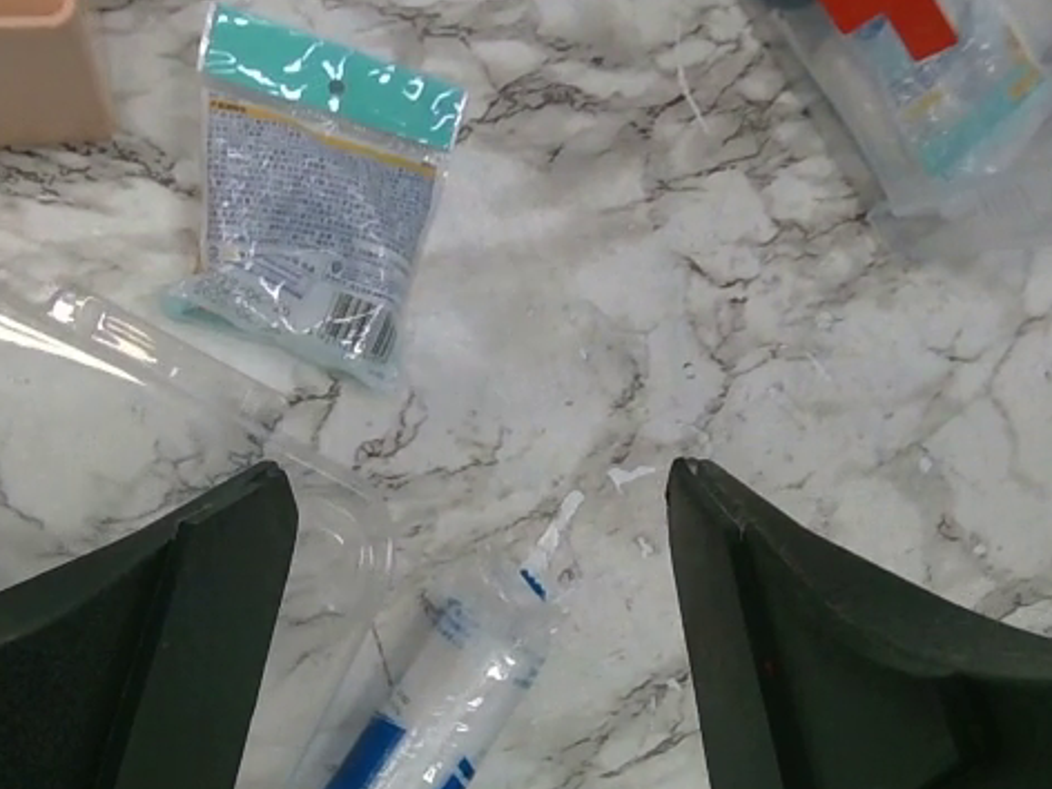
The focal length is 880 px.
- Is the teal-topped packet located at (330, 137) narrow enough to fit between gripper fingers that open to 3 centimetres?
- Nope
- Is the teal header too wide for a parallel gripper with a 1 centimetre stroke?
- Yep
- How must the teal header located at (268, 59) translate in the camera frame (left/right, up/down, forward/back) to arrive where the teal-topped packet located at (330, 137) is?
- Right 1.6 centimetres; down 2.0 centimetres; forward 0.7 centimetres
